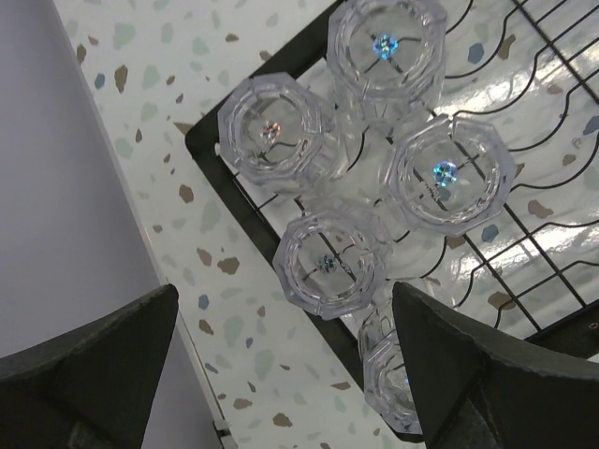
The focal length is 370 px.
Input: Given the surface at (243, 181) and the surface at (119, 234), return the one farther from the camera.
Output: The surface at (119, 234)
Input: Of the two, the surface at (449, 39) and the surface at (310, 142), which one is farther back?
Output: The surface at (449, 39)
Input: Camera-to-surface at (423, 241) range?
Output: 0.311 meters
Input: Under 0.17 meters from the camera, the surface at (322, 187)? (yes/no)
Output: No
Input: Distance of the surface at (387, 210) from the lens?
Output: 0.315 meters
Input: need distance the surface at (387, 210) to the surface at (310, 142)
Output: 0.125 meters
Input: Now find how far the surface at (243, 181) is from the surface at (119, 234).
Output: 0.161 meters
